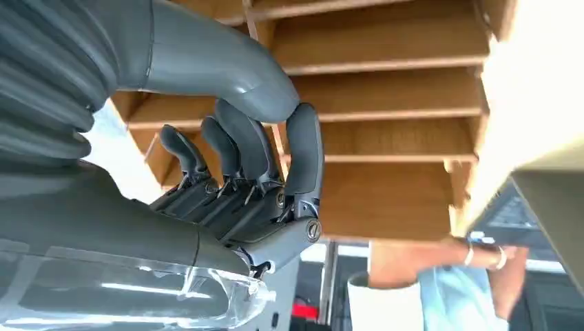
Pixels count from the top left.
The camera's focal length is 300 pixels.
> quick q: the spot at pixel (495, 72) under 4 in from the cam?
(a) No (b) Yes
a
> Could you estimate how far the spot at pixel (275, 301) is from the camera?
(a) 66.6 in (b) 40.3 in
b
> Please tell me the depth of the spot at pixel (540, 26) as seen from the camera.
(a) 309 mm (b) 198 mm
b
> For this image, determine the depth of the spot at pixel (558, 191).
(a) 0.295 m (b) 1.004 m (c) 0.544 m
a
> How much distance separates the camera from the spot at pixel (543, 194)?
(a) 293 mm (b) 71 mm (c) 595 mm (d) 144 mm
a
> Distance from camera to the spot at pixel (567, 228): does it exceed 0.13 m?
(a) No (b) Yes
b
